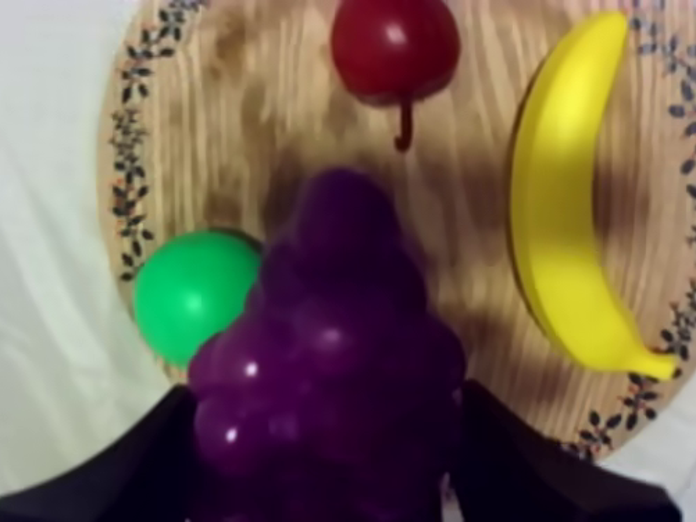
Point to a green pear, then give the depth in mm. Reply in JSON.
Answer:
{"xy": [186, 295], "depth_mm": 222}

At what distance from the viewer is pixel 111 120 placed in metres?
0.262

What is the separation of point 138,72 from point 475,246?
190 mm

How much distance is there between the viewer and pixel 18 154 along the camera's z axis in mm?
307

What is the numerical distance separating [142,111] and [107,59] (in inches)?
1.97

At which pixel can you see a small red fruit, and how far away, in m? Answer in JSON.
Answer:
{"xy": [393, 50], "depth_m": 0.186}

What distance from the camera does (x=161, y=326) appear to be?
0.746ft

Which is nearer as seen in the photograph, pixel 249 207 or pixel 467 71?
pixel 467 71

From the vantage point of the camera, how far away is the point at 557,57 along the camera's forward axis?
7.46 inches

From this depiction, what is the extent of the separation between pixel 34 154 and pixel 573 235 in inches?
12.48

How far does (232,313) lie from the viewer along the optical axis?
0.225 metres

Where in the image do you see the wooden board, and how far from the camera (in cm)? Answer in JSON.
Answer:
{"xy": [249, 124], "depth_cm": 25.4}

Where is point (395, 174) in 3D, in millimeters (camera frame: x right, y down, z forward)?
(22, -39, 242)

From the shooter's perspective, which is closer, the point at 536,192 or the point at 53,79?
the point at 536,192

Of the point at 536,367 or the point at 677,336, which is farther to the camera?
the point at 536,367

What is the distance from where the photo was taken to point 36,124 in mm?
296

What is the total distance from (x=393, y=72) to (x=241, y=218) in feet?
0.382

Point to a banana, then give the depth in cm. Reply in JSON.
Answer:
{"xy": [568, 208], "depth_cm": 19.5}

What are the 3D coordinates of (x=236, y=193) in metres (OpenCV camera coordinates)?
(-0.056, -0.034, 0.265)

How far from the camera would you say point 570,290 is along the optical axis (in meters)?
0.203

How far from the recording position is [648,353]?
0.701 ft
